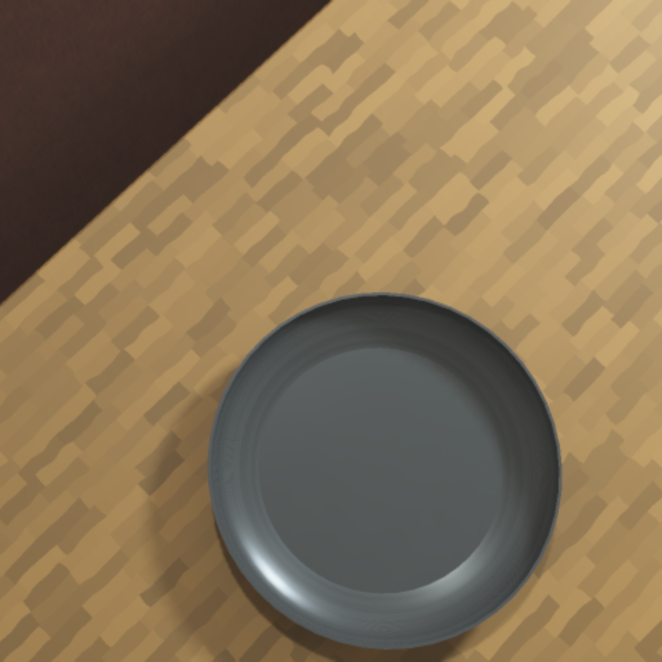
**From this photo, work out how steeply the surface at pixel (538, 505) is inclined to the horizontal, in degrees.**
36

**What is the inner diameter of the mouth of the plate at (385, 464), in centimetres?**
19

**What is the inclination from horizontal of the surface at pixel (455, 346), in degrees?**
26

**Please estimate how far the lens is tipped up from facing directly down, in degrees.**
13

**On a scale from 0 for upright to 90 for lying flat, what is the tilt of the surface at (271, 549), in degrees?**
68

